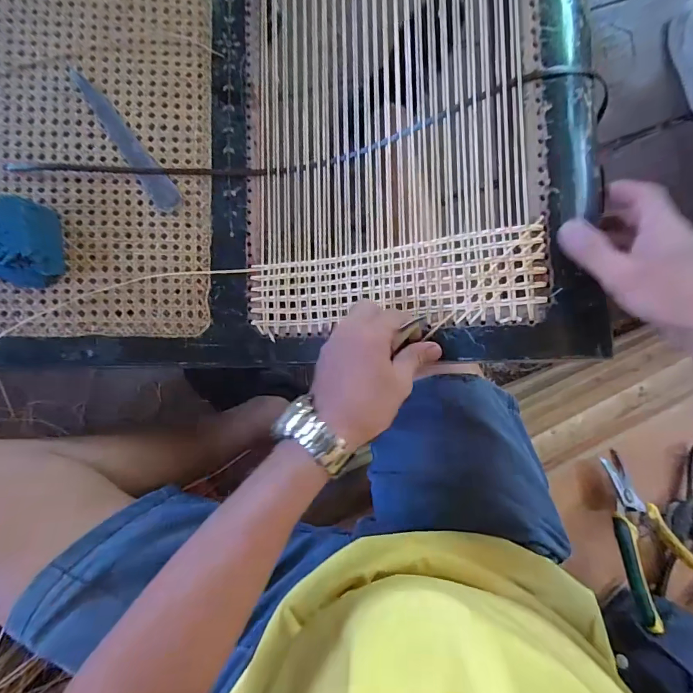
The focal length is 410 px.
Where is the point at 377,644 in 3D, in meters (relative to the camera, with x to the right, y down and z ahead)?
(0.020, 0.191, 0.260)

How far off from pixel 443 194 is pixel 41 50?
471mm

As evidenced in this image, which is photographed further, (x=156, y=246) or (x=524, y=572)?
(x=156, y=246)

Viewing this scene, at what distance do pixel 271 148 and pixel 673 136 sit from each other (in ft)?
3.124

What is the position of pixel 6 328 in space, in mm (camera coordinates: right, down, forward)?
(-360, -19, 429)

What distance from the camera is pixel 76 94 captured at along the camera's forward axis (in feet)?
1.476

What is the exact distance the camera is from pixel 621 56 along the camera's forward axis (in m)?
0.926

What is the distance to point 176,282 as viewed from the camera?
1.477 feet

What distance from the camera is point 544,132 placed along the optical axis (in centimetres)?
35.1

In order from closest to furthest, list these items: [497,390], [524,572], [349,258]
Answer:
[524,572] → [349,258] → [497,390]

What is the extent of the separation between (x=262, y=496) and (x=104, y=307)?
29.1cm

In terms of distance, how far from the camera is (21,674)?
0.448 meters

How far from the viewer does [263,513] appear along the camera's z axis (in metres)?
0.287

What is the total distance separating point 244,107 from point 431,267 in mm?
296

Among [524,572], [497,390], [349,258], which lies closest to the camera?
[524,572]

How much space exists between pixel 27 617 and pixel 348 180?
50.3 centimetres

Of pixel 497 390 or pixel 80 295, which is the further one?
pixel 497 390

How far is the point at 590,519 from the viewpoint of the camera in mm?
517

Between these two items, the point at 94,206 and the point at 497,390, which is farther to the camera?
the point at 497,390

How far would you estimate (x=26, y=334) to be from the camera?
1.424ft

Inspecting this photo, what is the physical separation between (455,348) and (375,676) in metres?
0.247

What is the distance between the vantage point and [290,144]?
18.24 inches

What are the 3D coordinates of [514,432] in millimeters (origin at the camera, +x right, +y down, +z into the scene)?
(203, 103, 489)
